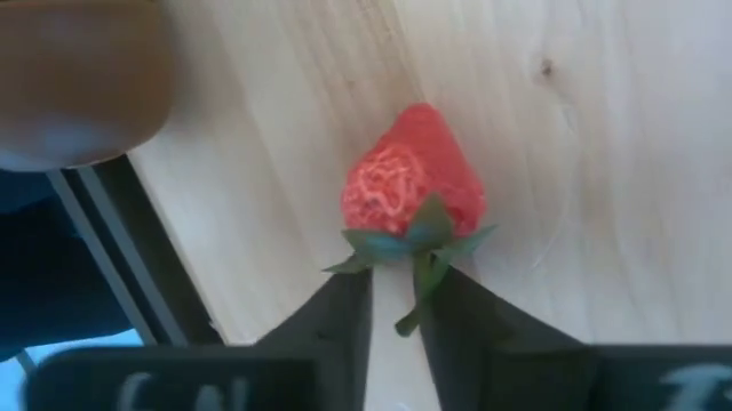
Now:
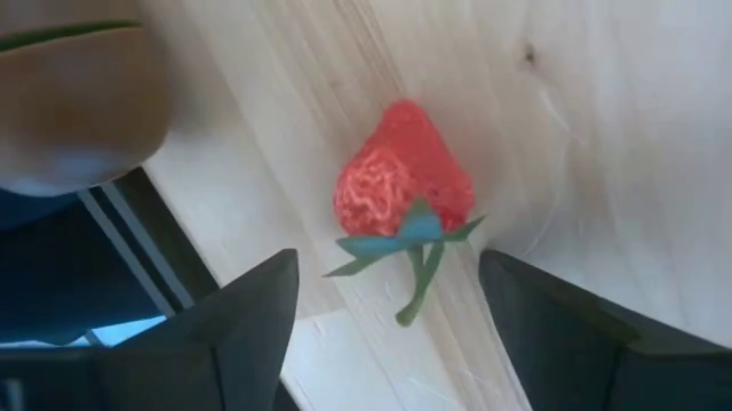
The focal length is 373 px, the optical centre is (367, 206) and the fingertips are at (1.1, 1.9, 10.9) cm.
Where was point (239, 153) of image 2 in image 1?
[240, 147]
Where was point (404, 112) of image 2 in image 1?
[420, 113]
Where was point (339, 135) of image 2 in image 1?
[348, 134]
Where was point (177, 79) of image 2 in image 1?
[186, 65]
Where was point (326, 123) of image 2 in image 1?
[336, 122]
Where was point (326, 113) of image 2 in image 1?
[337, 112]
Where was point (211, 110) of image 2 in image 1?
[215, 102]
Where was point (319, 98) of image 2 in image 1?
[332, 96]
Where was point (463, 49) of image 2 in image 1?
[483, 58]
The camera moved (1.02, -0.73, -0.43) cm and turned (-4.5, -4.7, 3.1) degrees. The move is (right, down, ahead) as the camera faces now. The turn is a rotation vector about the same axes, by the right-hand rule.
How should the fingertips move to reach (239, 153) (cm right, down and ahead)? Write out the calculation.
In image 1: (240, 147)
Lens distortion: small
With the camera's turn undone = (240, 147) rotated by (4.5, 4.7, -3.1) degrees = (268, 124)
Disparity in x = 268 − 239 = 29 px
Pixels from centre = 268 − 367 = -99 px
Depth = (focal length × move right − pixels from centre × move ahead) ÷ disparity = (373 × 1.02 − (-99) × (-0.43)) ÷ 29 = (380.46 − 42.57) ÷ 29 = 337.89 ÷ 29 = 11.7 cm
Right of the camera = (x − centre x) × depth ÷ focal length = (239 − 367) × 11.7 ÷ 373 = -4.0 cm
Down from the camera = (y − centre y) × depth ÷ focal length = (153 − 206) × 11.7 ÷ 373 = -1.7 cm
From the fingertips = (right, down, depth) − fingertips = (-4.0, -1.7, 11.7) − (1.1, 1.9, 10.9) = (-5.1, -3.6, 0.8) cm
Between the fingers? no
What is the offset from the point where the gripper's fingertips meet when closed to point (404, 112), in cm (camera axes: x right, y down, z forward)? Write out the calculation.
In image 1: (420, 113)
Lens distortion: small
With the camera's turn undone = (420, 113) rotated by (4.5, 4.7, -3.1) degrees = (447, 76)
Disparity in x = 447 − 404 = 43 px
Pixels from centre = 447 − 367 = 80 px
Depth = (focal length × move right − pixels from centre × move ahead) ÷ disparity = (373 × 1.02 − 80 × (-0.43)) ÷ 43 = (380.46 − (-34.4)) ÷ 43 = 414.86 ÷ 43 = 9.6 cm
Right of the camera = (x − centre x) × depth ÷ focal length = (404 − 367) × 9.6 ÷ 373 = 1.0 cm
Down from the camera = (y − centre y) × depth ÷ focal length = (112 − 206) × 9.6 ÷ 373 = -2.4 cm
From the fingertips = (right, down, depth) − fingertips = (1.0, -2.4, 9.6) − (1.1, 1.9, 10.9) = (-0.1, -4.3, -1.3) cm
Between the fingers? no
